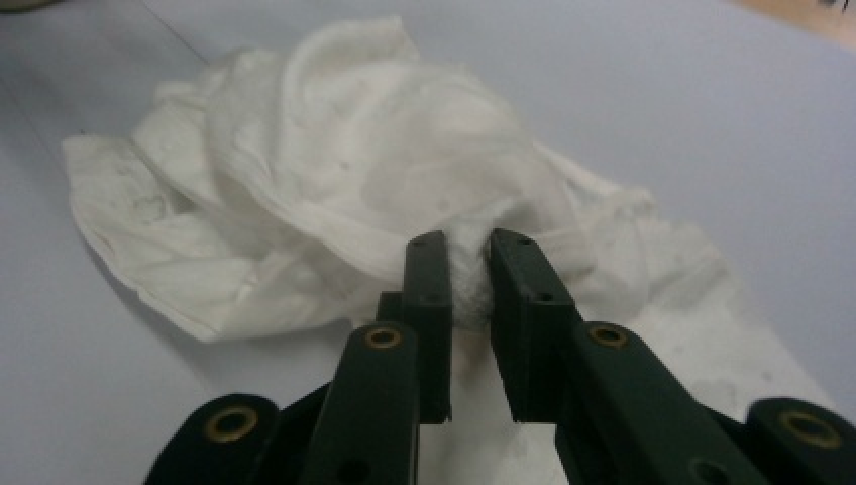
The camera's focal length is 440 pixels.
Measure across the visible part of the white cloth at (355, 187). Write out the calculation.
True size ≈ 27.2 cm
Edge pixels: (65, 145), (706, 238)
Size in pixels = sqrt((706 - 65)^2 + (238 - 145)^2) = 648 px
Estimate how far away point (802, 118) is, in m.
0.237
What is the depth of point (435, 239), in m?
0.102
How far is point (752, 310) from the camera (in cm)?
17.2
